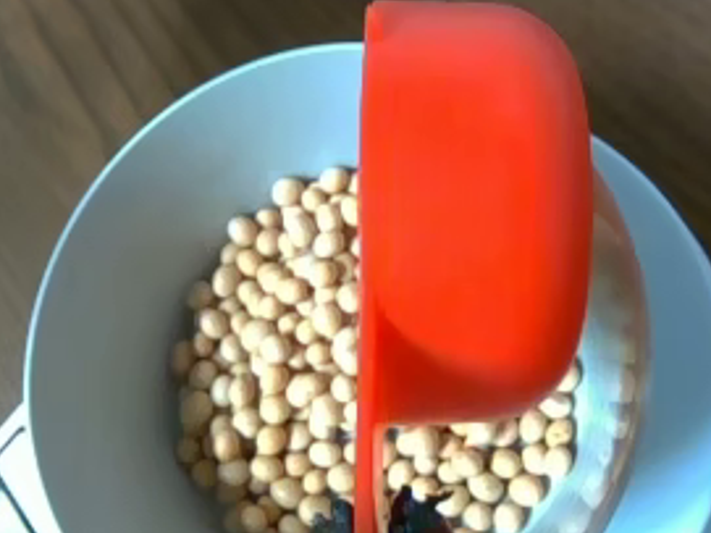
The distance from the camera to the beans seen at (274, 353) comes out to 7.3 inches.
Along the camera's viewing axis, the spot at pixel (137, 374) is 7.5 inches out.
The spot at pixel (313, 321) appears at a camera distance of 7.4 inches.
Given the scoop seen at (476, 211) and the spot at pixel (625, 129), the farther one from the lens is the spot at pixel (625, 129).
